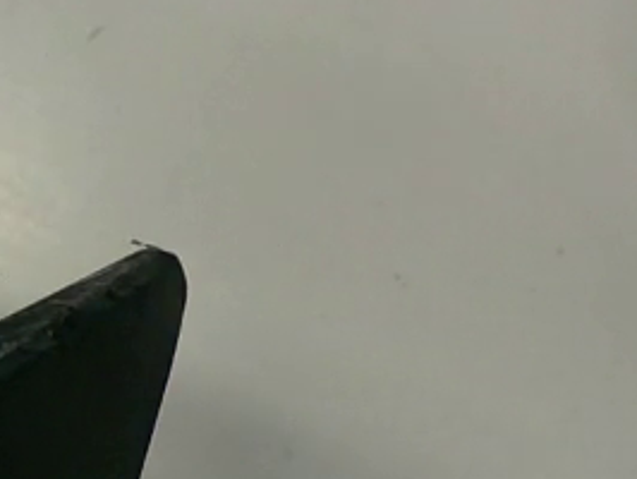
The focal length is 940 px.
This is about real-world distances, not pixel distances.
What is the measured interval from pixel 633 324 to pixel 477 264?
8.5cm

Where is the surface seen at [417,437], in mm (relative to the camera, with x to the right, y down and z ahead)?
(39, 76, 368)

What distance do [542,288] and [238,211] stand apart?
5.26 inches

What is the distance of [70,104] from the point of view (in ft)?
1.076

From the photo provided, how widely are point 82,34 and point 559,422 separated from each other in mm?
240

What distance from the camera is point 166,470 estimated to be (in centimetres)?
33.5

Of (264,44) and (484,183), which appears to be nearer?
(264,44)

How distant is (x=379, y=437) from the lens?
1.190 feet

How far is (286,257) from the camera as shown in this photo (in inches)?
13.86

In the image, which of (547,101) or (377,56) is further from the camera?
(547,101)

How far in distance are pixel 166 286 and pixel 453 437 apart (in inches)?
9.54

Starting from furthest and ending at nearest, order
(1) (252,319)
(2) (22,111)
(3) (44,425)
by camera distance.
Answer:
(1) (252,319) > (2) (22,111) > (3) (44,425)

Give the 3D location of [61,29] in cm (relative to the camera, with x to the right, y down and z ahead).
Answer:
(-8.5, -7.1, 32.7)

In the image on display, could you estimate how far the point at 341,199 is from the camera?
0.360 meters

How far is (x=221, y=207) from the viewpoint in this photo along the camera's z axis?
0.345 metres

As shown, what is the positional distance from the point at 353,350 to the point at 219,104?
0.104 meters

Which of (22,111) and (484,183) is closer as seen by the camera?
(22,111)

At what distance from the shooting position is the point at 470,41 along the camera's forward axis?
38.3 cm

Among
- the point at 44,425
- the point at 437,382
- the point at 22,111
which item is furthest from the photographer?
the point at 437,382

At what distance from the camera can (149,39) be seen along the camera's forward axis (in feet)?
1.108

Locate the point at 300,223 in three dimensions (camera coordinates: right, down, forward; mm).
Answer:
(-6, -6, 355)

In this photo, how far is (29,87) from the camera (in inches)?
12.75

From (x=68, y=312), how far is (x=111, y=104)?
22.2 centimetres
